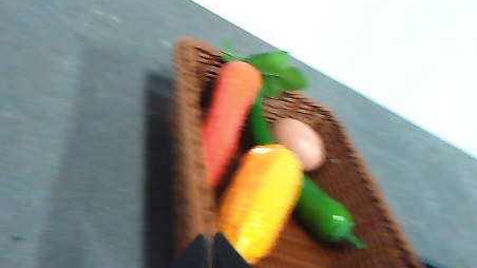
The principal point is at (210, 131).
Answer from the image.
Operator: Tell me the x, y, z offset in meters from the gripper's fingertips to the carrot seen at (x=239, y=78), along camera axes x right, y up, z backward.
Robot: (0.023, 0.075, -0.285)
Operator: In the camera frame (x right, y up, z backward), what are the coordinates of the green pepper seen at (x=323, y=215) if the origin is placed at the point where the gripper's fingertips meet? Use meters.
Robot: (0.089, -0.037, -0.258)
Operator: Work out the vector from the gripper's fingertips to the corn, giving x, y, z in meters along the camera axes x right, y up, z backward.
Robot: (0.033, -0.011, -0.192)
